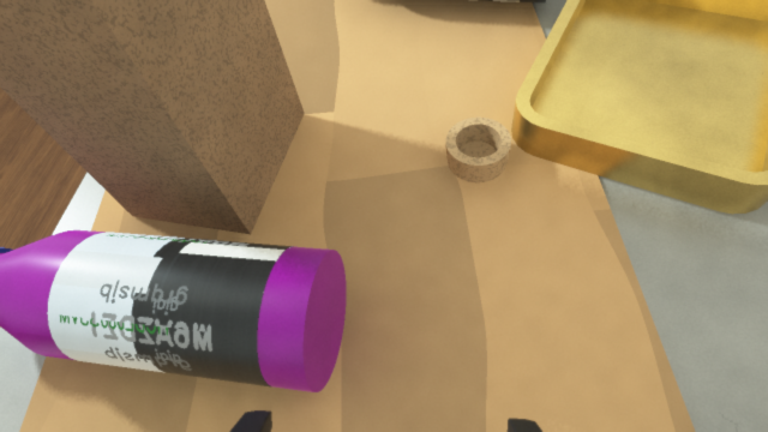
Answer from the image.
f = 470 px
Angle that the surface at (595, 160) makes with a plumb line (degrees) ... 0
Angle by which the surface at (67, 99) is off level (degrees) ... 90
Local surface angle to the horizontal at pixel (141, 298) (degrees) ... 19
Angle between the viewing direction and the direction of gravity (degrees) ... 34
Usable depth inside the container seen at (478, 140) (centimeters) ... 1.1
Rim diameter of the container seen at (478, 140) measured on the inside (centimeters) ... 2.1
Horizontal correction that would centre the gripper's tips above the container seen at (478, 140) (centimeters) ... 13.5
